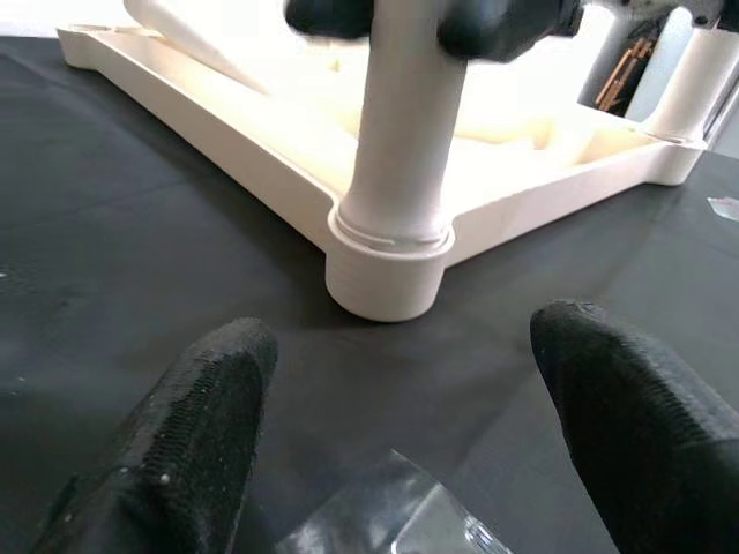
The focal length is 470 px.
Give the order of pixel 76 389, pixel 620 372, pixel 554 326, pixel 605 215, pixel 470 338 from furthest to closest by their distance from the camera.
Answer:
pixel 605 215
pixel 470 338
pixel 76 389
pixel 554 326
pixel 620 372

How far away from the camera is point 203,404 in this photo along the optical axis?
0.067 m

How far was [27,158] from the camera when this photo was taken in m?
0.309

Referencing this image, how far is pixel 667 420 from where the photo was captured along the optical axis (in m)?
0.063

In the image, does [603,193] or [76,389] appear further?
[603,193]

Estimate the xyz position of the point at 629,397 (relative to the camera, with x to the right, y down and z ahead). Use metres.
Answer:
(0.038, 0.018, 0.070)

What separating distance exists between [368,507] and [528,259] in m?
0.190

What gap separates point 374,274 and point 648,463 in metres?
0.145

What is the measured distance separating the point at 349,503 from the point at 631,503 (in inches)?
3.75

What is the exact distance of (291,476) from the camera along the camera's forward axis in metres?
0.150

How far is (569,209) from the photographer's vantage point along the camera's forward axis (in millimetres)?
329

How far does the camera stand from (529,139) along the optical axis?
0.449 m

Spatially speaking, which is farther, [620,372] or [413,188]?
[413,188]

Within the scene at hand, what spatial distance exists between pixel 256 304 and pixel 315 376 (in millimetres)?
51

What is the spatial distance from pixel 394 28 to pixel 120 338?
0.156 meters

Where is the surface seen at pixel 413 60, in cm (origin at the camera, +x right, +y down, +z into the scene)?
(1.3, -7.2, 15.4)

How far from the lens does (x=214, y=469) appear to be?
66 millimetres

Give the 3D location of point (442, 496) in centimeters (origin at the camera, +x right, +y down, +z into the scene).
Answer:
(2.2, 7.0, 15.1)

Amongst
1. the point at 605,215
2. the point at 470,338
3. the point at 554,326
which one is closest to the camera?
the point at 554,326

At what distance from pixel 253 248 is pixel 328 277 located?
54 millimetres

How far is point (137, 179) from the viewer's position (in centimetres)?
30.3

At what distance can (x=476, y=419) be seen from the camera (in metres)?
0.179

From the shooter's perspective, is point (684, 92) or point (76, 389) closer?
point (76, 389)
